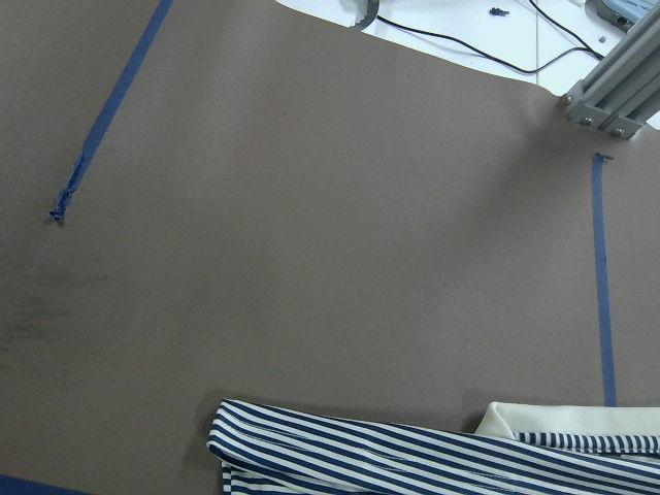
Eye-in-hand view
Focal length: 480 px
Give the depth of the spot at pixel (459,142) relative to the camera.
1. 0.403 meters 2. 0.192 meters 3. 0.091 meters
1

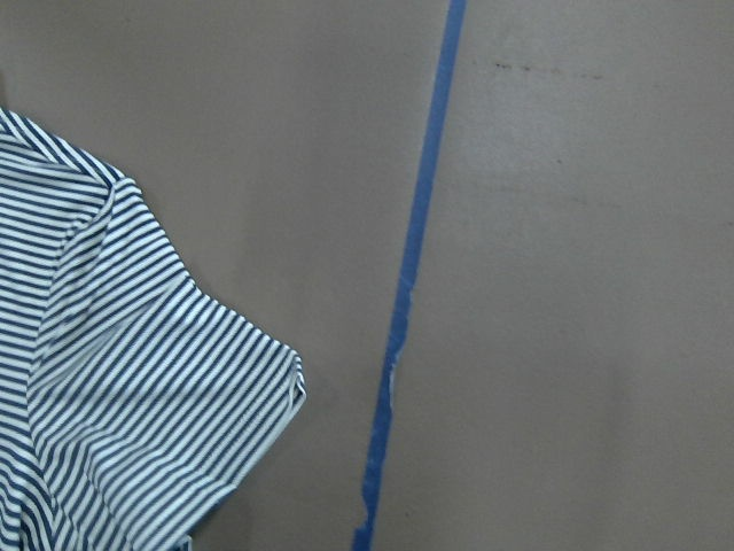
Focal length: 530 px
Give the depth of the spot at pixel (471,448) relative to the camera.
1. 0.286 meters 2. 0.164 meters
1

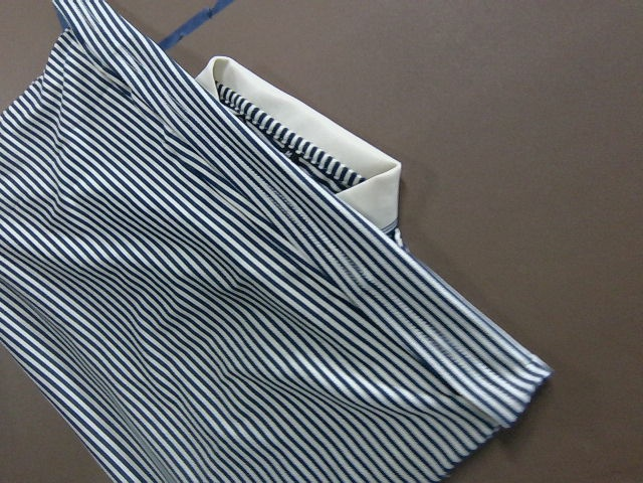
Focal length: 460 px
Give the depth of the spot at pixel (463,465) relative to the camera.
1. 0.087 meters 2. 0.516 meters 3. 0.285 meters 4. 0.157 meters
3

